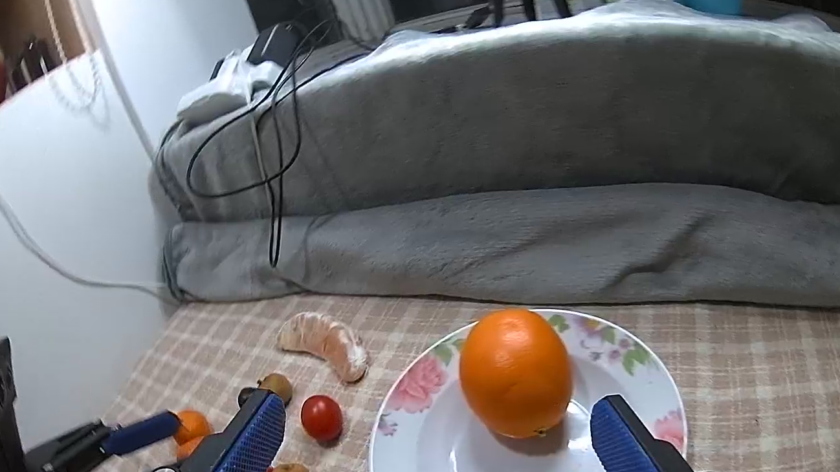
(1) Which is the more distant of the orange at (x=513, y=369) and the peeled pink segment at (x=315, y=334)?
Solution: the peeled pink segment
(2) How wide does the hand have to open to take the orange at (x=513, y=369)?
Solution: 6.0 centimeters
